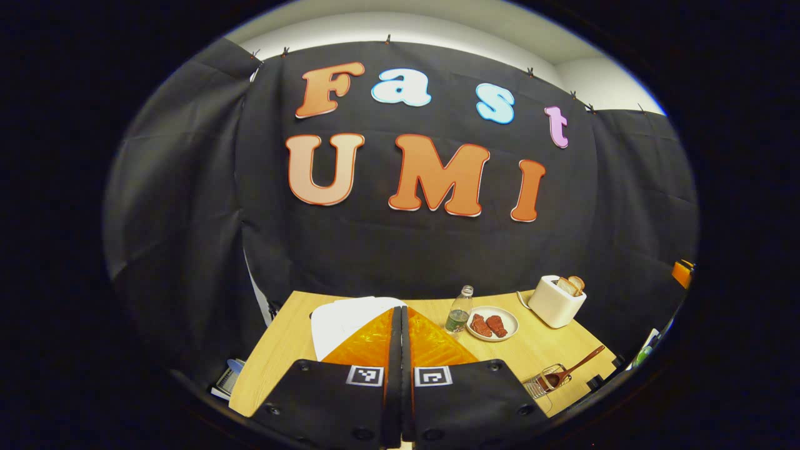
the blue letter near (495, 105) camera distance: 62 cm.
